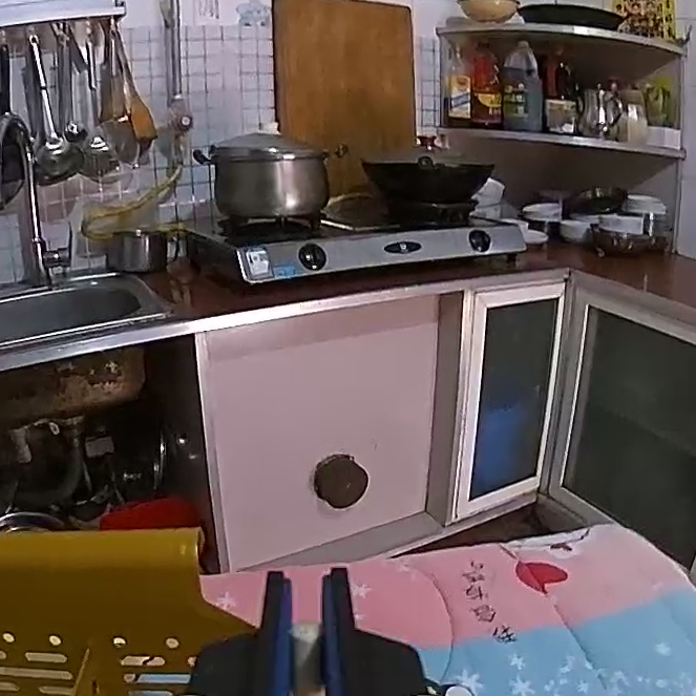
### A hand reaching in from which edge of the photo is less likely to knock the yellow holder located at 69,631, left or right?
Right

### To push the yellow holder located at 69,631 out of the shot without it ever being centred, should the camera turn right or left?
Right

